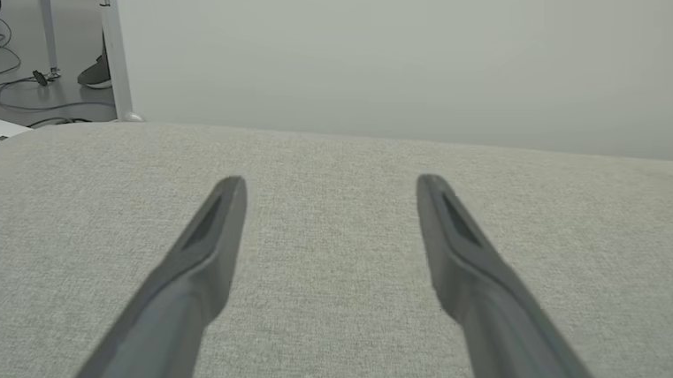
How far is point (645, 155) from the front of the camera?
2.240 feet

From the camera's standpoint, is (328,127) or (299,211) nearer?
(299,211)

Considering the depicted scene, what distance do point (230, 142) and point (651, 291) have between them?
0.344 m

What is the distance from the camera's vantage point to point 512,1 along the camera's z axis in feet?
1.833

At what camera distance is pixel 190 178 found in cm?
34.2

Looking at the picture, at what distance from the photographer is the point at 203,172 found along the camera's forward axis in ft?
1.148

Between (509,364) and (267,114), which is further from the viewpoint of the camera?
(267,114)

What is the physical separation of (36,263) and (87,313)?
0.059 metres

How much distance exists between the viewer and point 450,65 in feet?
2.003

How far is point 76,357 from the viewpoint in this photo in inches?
8.29

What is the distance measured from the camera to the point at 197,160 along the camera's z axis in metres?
0.368

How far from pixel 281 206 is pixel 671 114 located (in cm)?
63.2

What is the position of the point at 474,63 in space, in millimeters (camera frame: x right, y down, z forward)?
(194, -179, 608)

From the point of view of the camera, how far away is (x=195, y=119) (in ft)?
2.216

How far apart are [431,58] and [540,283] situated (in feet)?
1.326

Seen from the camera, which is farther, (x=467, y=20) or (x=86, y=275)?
(x=467, y=20)

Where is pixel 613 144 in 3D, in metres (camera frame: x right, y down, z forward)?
(0.422, -0.069, 0.671)

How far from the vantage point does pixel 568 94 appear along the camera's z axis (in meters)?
0.629

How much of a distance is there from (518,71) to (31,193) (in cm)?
59.8

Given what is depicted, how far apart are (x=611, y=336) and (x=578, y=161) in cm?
25.1

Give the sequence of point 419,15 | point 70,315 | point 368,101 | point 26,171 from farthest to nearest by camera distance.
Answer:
point 368,101
point 419,15
point 26,171
point 70,315

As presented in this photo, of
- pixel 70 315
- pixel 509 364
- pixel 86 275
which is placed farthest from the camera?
pixel 86 275

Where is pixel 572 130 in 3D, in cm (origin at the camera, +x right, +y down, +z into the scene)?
(35.5, -9.0, 66.0)
